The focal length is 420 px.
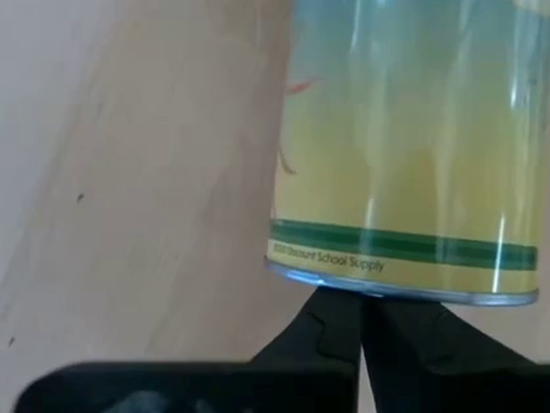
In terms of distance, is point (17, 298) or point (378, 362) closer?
point (378, 362)

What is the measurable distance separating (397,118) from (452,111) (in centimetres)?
1.1

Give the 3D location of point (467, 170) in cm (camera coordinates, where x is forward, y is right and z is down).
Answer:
(8.0, 3.8, -0.7)

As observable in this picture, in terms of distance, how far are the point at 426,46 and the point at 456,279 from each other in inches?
1.80

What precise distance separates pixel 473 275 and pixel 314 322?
0.034 meters

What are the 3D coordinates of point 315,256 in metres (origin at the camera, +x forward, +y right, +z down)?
(0.089, 0.009, 0.011)

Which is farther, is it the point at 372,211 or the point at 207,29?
the point at 207,29

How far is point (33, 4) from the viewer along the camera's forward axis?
0.140 meters

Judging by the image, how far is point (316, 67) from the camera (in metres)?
0.092

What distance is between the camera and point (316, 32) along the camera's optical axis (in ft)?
0.305

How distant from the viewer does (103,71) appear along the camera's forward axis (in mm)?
140

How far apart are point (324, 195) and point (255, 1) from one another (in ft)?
0.293

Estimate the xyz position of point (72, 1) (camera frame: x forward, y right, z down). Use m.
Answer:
(0.141, -0.064, -0.065)

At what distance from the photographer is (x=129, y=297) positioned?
0.138m

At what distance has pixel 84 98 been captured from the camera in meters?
0.140

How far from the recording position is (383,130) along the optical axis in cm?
8.2

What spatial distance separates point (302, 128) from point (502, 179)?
0.043m

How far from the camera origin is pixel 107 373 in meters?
0.035

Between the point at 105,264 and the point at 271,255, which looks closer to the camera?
the point at 271,255

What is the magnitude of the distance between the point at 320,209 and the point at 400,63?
3.3 cm

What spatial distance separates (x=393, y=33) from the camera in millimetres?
82
